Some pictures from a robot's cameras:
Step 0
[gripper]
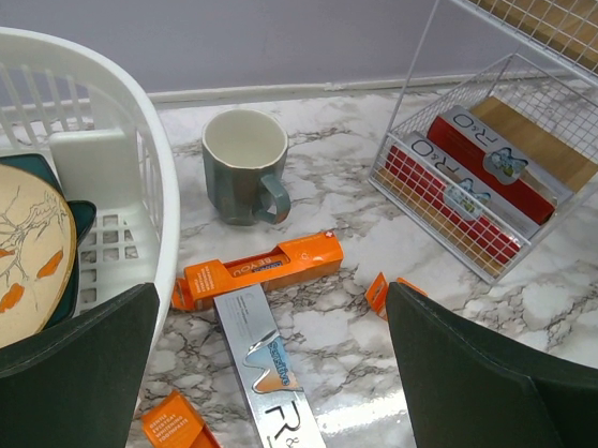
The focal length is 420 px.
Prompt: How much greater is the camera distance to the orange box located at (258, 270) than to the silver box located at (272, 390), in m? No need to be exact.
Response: 0.07

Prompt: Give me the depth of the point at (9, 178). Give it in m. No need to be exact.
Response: 0.36

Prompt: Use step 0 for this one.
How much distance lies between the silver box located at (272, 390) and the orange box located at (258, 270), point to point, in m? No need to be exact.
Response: 0.12

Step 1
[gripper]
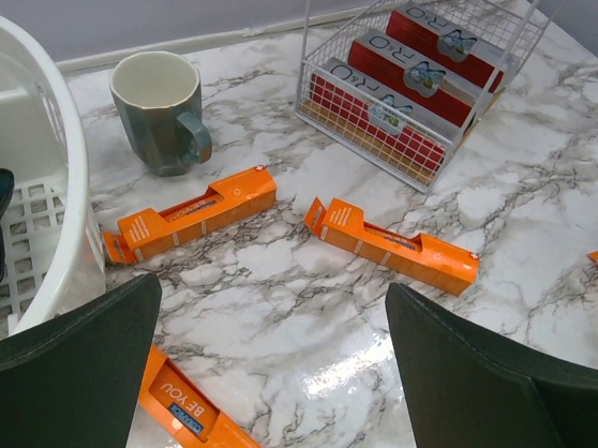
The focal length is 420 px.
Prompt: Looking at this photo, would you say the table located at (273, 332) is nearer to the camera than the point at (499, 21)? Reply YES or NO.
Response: YES

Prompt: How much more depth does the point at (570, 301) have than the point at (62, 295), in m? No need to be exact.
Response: 0.22

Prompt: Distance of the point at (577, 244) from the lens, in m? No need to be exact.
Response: 0.49

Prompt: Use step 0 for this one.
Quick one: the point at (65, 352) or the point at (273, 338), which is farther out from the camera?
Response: point at (273, 338)

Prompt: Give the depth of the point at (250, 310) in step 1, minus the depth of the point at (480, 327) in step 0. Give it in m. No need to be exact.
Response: 0.30

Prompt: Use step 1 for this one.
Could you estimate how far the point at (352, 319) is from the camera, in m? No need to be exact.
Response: 0.40

